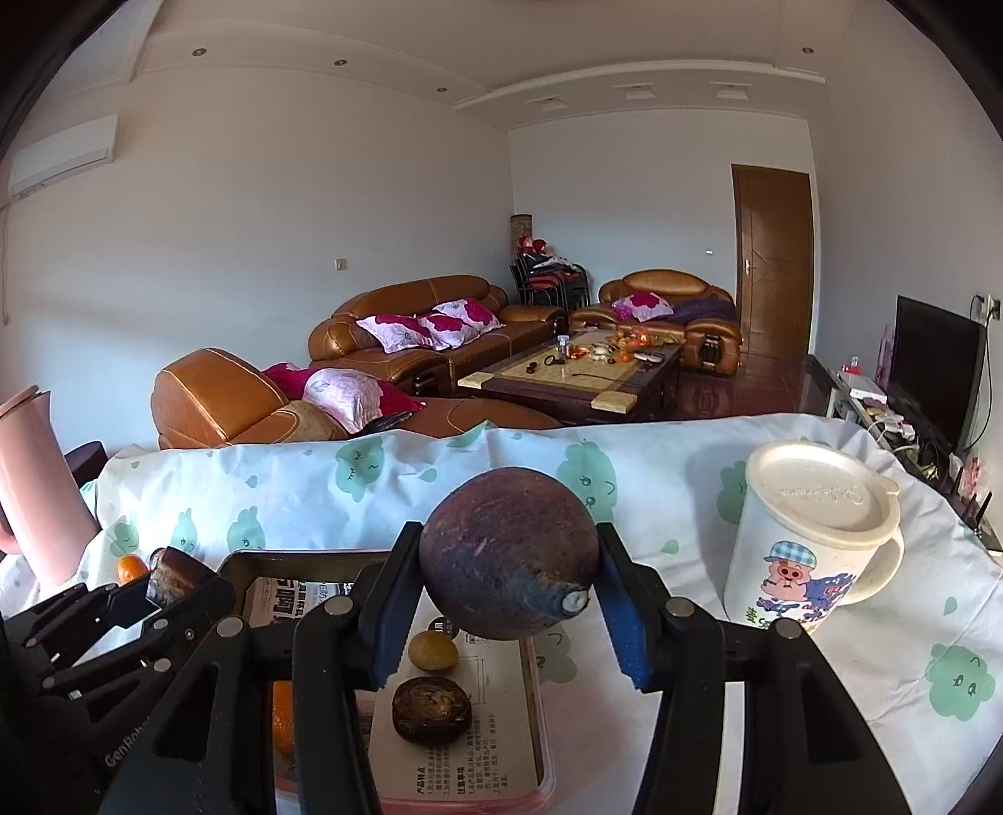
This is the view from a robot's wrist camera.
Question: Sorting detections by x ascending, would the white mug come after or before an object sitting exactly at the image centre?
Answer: After.

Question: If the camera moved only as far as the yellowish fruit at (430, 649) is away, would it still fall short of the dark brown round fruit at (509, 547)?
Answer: No.

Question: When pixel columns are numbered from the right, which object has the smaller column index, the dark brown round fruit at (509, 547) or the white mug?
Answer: The white mug.

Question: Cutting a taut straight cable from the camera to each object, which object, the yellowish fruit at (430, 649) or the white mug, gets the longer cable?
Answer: The yellowish fruit.

